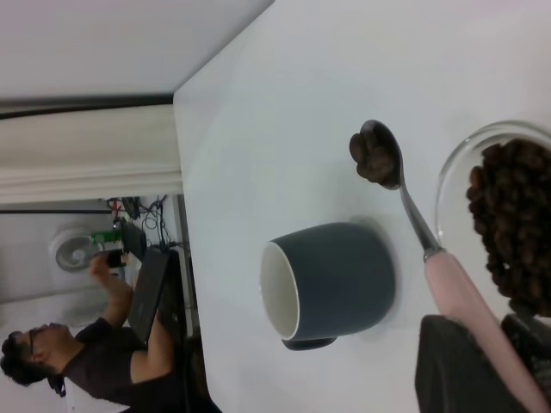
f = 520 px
pixel 32,308 vs the grey cup located at 327,280 farther:
Pixel 32,308
farther object (pixel 136,163 | the coffee cup located at 344,280):
Pixel 136,163
depth of pixel 426,76:
14.1 inches
pixel 403,52 or pixel 130,226 farther away:
Pixel 130,226
